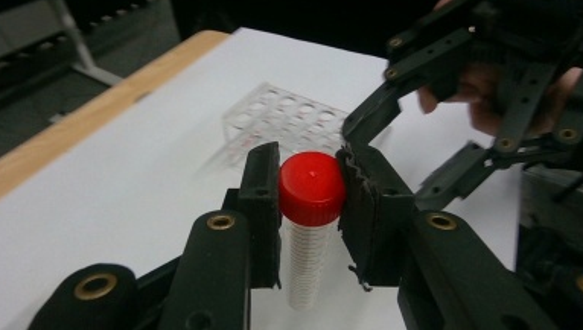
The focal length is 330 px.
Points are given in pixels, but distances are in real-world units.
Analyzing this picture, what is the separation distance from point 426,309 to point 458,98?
0.191m

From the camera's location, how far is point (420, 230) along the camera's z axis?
69 millimetres

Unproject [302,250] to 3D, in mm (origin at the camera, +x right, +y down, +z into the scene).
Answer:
(4, 29, 115)

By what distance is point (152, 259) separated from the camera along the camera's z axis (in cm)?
30.8

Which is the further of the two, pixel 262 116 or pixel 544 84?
pixel 262 116

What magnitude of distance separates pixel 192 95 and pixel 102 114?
14.2 centimetres

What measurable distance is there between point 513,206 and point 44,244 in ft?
1.563

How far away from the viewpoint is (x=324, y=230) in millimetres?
101

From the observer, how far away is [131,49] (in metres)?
1.860

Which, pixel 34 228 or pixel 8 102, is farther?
pixel 8 102

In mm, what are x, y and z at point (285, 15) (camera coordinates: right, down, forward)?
(-22, -516, 1134)

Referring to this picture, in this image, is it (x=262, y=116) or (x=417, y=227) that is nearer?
(x=417, y=227)

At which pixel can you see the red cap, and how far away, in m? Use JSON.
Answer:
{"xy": [311, 187], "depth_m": 0.094}

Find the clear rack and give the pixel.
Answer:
(285, 120)

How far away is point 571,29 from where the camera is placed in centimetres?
15.6

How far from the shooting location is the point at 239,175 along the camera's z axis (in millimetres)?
378

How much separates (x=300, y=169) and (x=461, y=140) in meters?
0.380

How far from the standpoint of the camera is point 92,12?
79.21 inches

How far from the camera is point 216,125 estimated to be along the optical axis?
443mm
